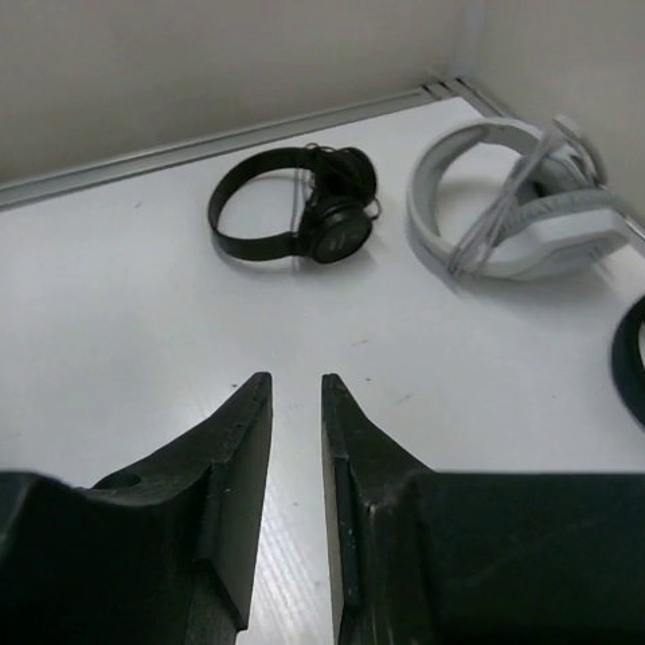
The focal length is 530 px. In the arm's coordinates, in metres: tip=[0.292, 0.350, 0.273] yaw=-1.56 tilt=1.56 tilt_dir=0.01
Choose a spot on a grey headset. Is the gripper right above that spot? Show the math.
Grey headset: pixel (567, 222)
Where the gripper would land: (292, 592)
Offset right in the picture ≈ 0.220 m
Offset up in the picture ≈ 0.259 m
Picture right, in the arm's axes = (cos(yaw), sin(yaw)) = (cos(-1.56), sin(-1.56)) = (0.011, -1.000)
Picture up, in the arm's axes = (-sin(yaw), cos(yaw)) = (1.000, 0.011)
Move = offset right × picture right + offset up × picture up = 0.220 × (0.011, -1.000) + 0.259 × (1.000, 0.011) = (0.261, -0.217) m
Goal = tip + move = (0.292, 0.350) + (0.261, -0.217) = (0.553, 0.133) m
Length of the move = √(0.261² + (-0.217)²) = 0.339 m
Lined up (within 0.02 m)? 0.339 ≥ 0.02, so no
